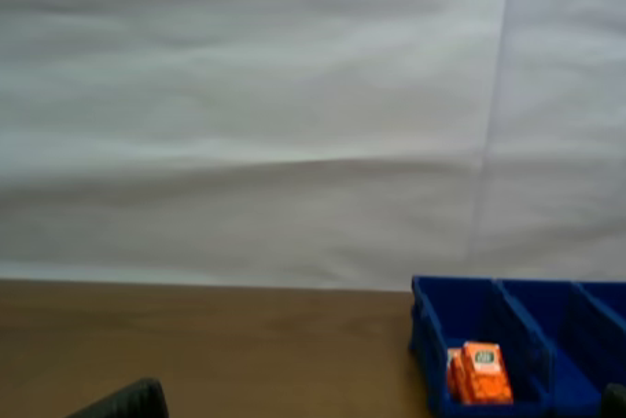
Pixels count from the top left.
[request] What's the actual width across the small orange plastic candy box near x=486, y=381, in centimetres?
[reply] 3.8 centimetres
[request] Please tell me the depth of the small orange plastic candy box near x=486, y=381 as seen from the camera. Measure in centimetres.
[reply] That's 40.4 centimetres.
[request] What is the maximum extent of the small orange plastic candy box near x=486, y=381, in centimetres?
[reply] It's 5.6 centimetres long.
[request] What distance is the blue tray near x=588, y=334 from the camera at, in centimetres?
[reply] The depth is 48.4 centimetres.
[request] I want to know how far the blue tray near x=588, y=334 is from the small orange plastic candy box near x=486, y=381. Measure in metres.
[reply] Approximately 0.156 metres.
